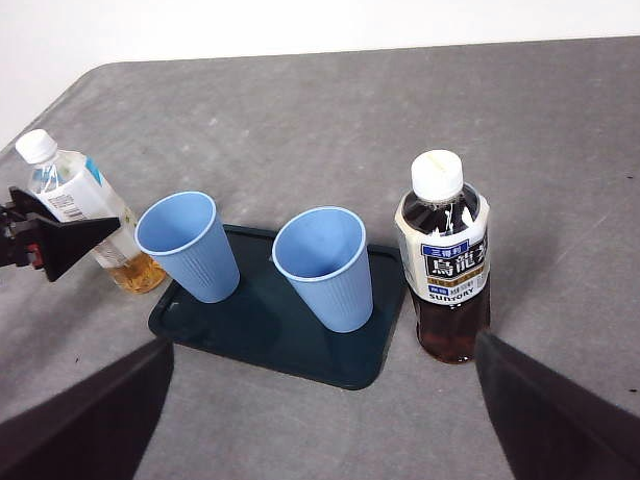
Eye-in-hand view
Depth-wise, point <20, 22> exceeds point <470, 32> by 0.231 metres.
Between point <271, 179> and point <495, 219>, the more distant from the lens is point <271, 179>.
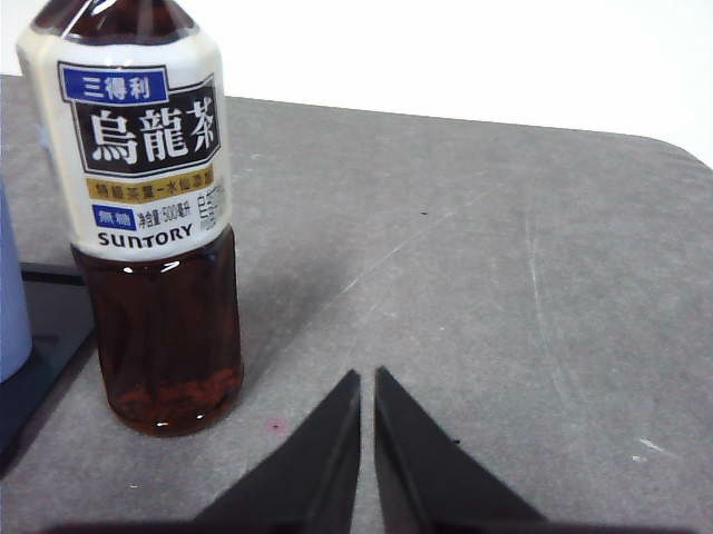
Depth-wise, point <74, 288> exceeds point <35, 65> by 0.160 metres.
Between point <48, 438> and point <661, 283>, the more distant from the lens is point <661, 283>.
